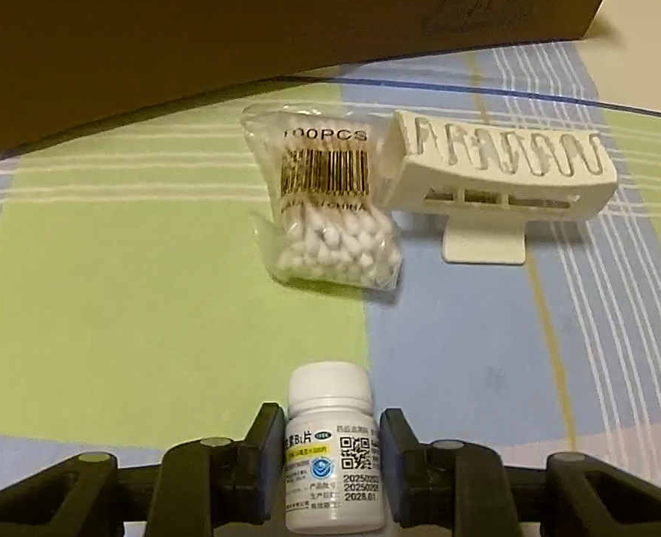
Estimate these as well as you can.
Prompt: Would the spot at pixel (x=450, y=321) be farther from the viewpoint than the spot at pixel (x=290, y=72)?
Response: no

Prompt: Would the spot at pixel (x=119, y=128) be farther from the viewpoint than the spot at pixel (x=399, y=309)?
Response: yes

Prompt: Distance of the spot at pixel (x=539, y=418) from the lens? Measure in m. Roughly is fine. Just the number.
Response: 0.18

Prompt: What is the distance between the camera and the spot at pixel (x=572, y=412)? Measure in m. Roughly is fine. Just the number.
Response: 0.18

Prompt: distance camera the spot at pixel (x=116, y=344)
Measure in m. Roughly is fine. Just the number.
Response: 0.18

